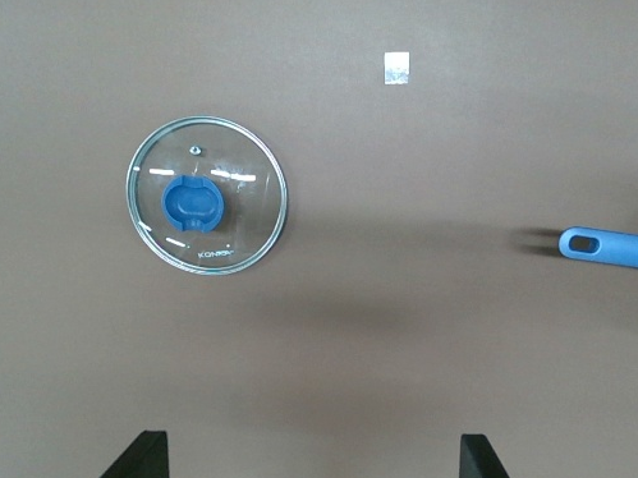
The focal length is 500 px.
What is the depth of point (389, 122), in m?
0.515
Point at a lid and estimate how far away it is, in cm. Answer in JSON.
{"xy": [205, 194], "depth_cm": 49.1}
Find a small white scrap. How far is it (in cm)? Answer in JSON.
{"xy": [399, 68], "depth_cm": 50.3}
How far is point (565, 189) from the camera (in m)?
0.532
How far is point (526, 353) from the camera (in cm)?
57.7
